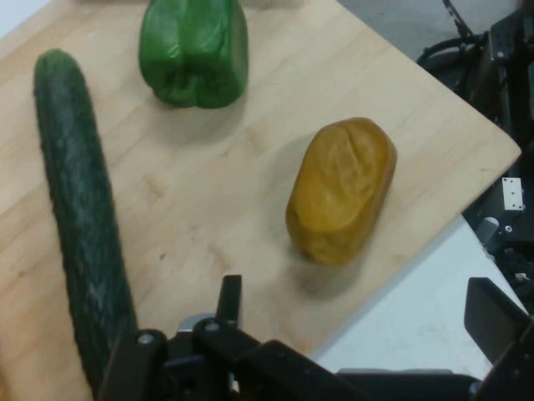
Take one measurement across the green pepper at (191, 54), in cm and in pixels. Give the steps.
True size ≈ 7.9 cm
Endpoints: (138, 54), (248, 54)
Apparent size = 248 − 138 = 110 px
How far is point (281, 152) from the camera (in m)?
0.348
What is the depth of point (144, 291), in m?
0.323
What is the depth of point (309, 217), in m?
0.271
